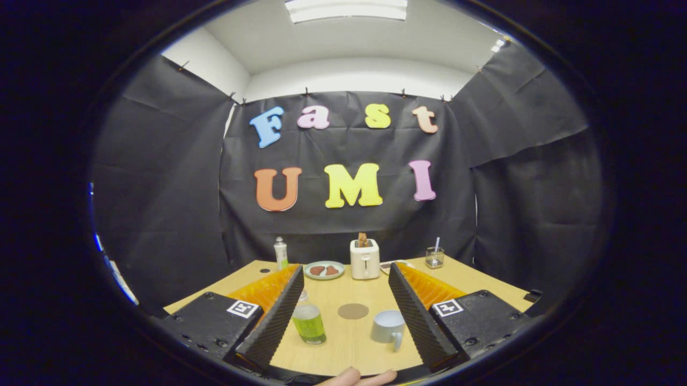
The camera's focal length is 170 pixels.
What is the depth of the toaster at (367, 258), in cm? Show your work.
True size ≈ 12.0 cm
Edges: (350, 259), (379, 258)
Apparent size = √((379 − 350)² + (259 − 258)²) = 29 px
Distance = focal length × true size ÷ apparent size = 170 × 12.0 ÷ 29 = 70.3 cm
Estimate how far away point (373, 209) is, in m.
1.017
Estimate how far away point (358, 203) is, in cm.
102.2
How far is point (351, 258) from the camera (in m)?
0.705
